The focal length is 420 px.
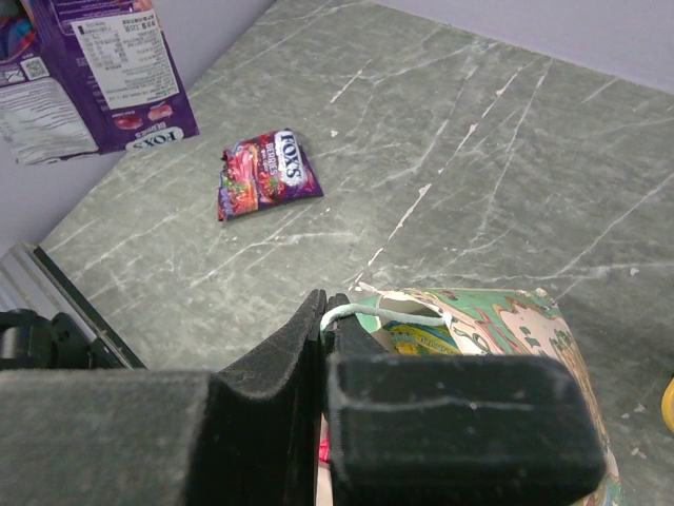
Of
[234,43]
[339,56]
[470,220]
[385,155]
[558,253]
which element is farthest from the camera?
[234,43]

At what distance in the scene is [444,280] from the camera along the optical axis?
20.02 inches

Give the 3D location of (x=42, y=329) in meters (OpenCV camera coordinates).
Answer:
(-0.357, 0.094, 0.484)

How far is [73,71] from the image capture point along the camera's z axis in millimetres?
265

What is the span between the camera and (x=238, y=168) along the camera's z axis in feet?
2.008

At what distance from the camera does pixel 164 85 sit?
29.6 centimetres

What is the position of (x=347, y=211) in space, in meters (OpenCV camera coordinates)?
(0.003, -0.054, 0.582)

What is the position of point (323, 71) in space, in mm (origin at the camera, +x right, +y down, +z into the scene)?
(-36, -306, 707)

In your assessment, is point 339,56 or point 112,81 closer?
point 112,81

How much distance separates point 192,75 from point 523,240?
2.225 feet

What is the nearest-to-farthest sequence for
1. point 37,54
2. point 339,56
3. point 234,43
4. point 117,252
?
point 37,54, point 117,252, point 339,56, point 234,43

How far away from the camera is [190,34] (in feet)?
2.483

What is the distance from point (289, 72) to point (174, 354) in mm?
503

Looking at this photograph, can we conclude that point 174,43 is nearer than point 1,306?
No

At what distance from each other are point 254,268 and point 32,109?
341 millimetres

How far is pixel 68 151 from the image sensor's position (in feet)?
0.979

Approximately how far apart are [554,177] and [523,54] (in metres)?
0.222

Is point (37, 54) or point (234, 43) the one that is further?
point (234, 43)

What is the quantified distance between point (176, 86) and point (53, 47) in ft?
0.245

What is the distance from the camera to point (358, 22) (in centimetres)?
73.6

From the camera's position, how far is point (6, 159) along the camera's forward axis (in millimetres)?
633

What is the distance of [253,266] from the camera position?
0.582m

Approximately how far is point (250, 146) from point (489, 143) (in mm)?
345
